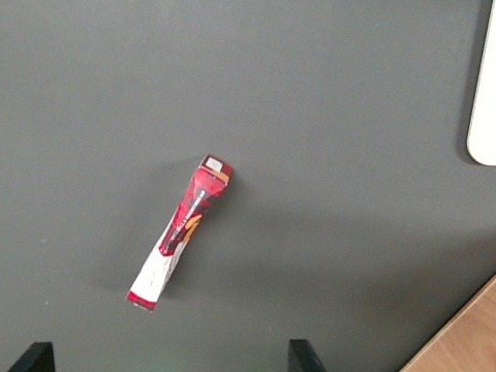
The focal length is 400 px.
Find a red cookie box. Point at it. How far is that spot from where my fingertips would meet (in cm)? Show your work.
Where the fingertips would meet: at (168, 344), depth ≈ 16.3 cm
Red cookie box: at (179, 233), depth ≈ 52.4 cm
Ahead = object depth − fingertip depth = 52.4 − 16.3 = 36.1 cm
Right of the fingertips ≈ -1.3 cm
Down from the fingertips ≈ -3.0 cm
Total distance = √(ahead² + right² + down²) = √(36.1² + (-1.3)² + (-3.0)²) = 36.2 cm
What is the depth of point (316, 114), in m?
0.54
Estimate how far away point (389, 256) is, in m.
0.60
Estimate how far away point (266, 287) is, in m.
0.63
